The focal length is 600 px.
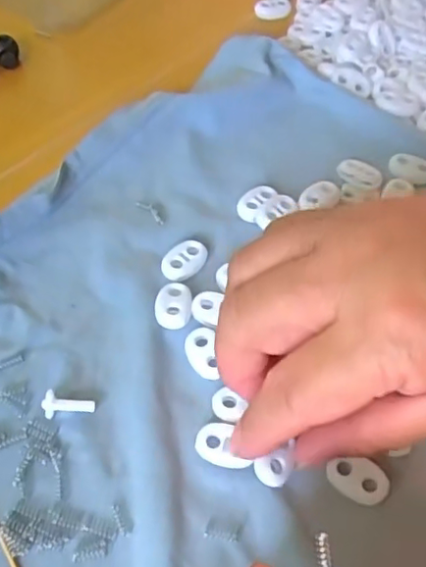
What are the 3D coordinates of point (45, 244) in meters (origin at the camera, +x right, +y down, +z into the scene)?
(-0.076, -0.017, 0.273)

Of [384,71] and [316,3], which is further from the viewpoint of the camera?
[316,3]

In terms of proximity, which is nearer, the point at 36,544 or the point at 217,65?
the point at 36,544

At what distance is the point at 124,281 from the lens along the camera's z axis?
0.262m

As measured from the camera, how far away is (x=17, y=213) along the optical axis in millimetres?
270

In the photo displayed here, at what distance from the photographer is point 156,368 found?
0.237 meters

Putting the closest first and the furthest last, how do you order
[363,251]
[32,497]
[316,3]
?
[363,251], [32,497], [316,3]

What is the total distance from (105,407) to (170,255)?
75 millimetres

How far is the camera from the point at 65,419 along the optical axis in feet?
0.731

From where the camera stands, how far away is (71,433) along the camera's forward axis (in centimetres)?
22.0

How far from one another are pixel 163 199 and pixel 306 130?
0.090 m

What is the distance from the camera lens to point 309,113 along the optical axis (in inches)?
13.13

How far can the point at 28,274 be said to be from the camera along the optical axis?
263 mm

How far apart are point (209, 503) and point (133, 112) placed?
19.3 centimetres

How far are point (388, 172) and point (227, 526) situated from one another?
0.190 metres

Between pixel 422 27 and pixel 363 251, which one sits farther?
pixel 422 27

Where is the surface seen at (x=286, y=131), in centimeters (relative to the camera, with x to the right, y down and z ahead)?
(3.8, -7.8, 32.4)

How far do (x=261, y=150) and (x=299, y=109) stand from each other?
3.8 cm

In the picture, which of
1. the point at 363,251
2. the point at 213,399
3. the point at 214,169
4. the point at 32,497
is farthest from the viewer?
the point at 214,169

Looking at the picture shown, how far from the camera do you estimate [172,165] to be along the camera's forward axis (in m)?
0.300

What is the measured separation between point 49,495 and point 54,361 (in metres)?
0.054

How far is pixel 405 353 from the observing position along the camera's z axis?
0.533 ft

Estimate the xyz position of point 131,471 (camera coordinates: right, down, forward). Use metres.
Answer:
(-0.030, 0.068, 0.212)
